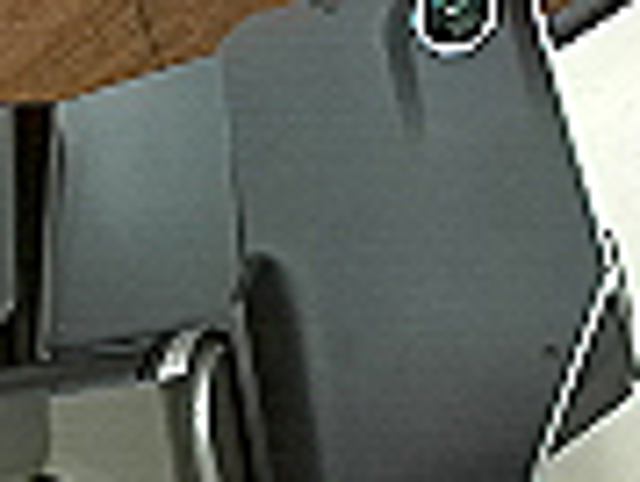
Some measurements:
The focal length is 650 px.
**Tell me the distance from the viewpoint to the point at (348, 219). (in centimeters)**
Approx. 43.7 centimeters.

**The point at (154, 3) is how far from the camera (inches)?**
Approx. 30.9 inches.

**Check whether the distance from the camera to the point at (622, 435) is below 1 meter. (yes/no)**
Yes.

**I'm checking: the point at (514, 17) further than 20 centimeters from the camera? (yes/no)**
Yes.

